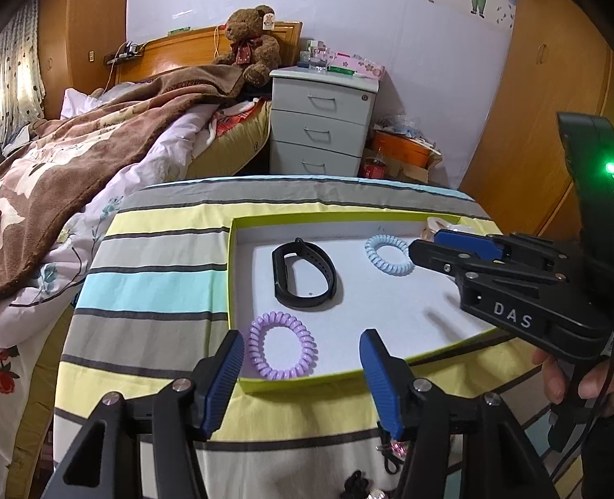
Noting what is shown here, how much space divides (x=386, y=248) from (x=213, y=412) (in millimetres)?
241

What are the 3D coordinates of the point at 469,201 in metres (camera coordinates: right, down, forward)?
(0.296, -0.093, 0.392)

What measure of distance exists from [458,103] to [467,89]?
108 mm

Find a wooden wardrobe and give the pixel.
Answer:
(531, 109)

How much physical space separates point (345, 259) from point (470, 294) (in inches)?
6.07

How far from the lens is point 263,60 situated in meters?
0.850

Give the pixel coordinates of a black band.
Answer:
(304,303)

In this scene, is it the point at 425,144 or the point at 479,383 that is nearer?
the point at 479,383

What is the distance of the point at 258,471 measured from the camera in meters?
0.115

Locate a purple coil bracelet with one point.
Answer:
[279,317]

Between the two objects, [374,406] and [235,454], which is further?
[374,406]

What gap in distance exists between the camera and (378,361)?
0.086 meters

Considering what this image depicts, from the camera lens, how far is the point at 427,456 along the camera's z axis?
0.134 feet

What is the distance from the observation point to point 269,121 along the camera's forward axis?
94.0 cm

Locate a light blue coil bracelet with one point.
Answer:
[391, 269]

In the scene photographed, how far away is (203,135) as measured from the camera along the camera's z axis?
69.4 cm

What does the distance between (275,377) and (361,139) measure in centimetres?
93.7

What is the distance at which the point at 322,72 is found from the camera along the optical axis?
87.6cm

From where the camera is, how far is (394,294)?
0.227m

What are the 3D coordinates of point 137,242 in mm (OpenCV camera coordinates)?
(-188, -11, 238)

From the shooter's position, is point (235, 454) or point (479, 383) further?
point (479, 383)
